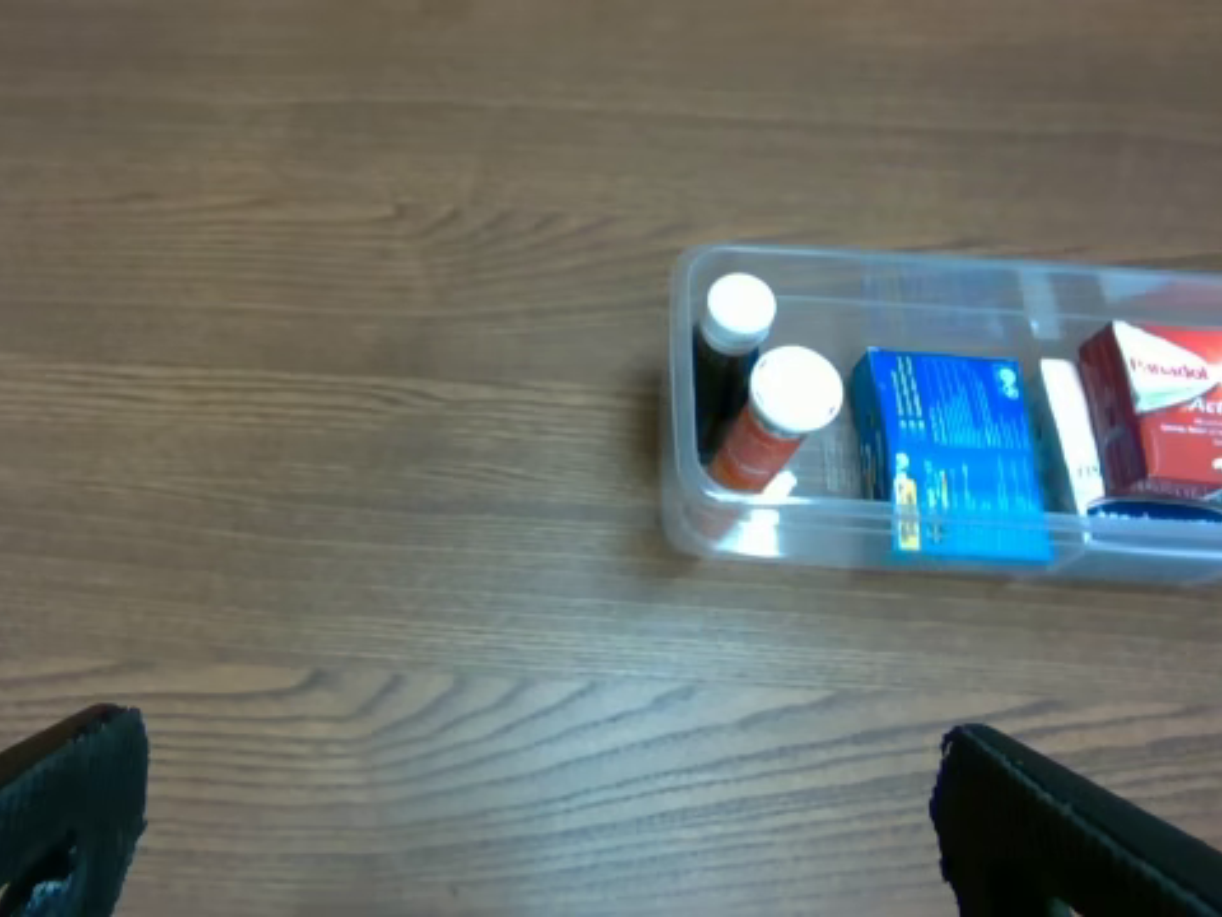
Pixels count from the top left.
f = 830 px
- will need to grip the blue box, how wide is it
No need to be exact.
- Roughly 8 centimeters.
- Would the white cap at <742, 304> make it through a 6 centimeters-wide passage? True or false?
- true
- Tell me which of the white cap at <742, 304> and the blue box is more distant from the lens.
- The blue box is farther.
